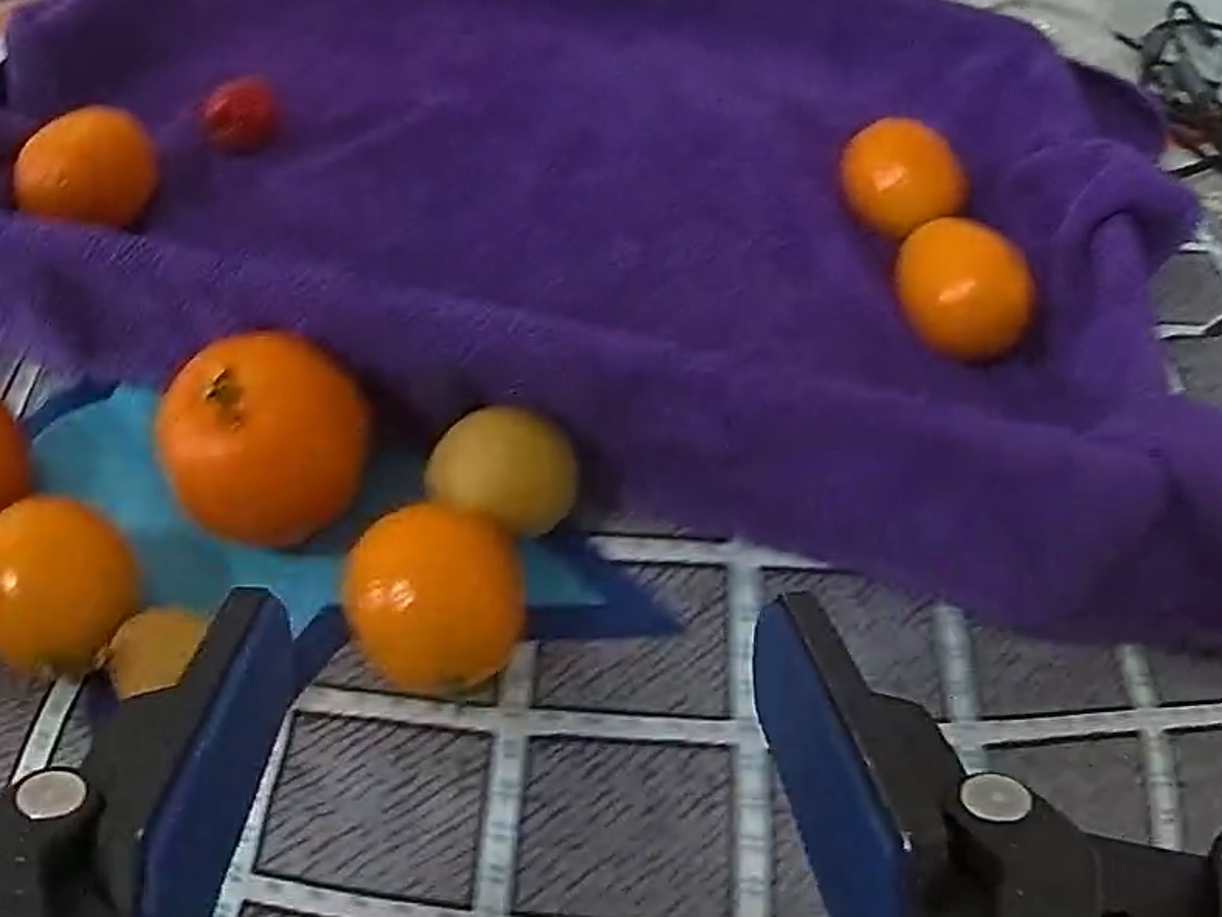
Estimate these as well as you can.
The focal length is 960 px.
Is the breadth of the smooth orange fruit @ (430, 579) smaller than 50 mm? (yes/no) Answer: Yes.
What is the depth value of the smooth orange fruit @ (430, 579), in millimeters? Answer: 154 mm.
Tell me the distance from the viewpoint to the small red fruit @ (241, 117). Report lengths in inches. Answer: 10.2 in.
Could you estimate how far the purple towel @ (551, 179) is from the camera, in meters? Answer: 0.261 m.
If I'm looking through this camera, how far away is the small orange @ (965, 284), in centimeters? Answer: 20.3 cm.
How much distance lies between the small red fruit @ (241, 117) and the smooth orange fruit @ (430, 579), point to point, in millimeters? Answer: 163 mm.
